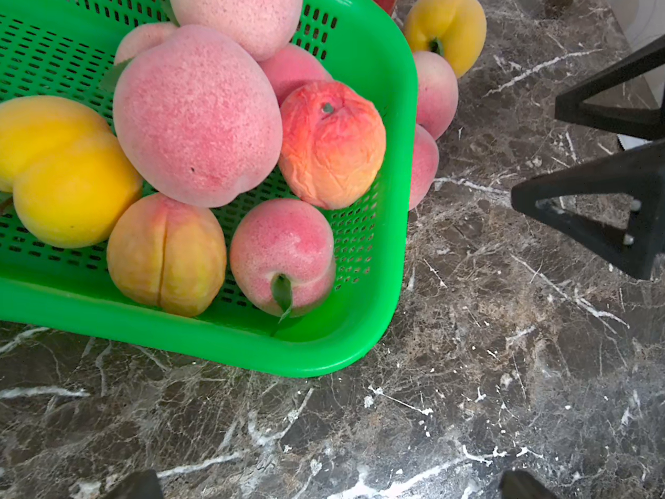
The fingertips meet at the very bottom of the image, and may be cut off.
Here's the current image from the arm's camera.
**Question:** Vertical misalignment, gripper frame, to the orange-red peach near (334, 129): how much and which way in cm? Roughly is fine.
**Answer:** up: 7 cm

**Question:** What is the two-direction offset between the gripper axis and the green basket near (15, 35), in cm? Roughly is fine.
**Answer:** left: 24 cm; up: 13 cm

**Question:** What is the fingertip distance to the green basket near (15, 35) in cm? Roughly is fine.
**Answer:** 38 cm

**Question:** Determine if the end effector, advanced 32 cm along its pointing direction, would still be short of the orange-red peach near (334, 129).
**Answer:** nope

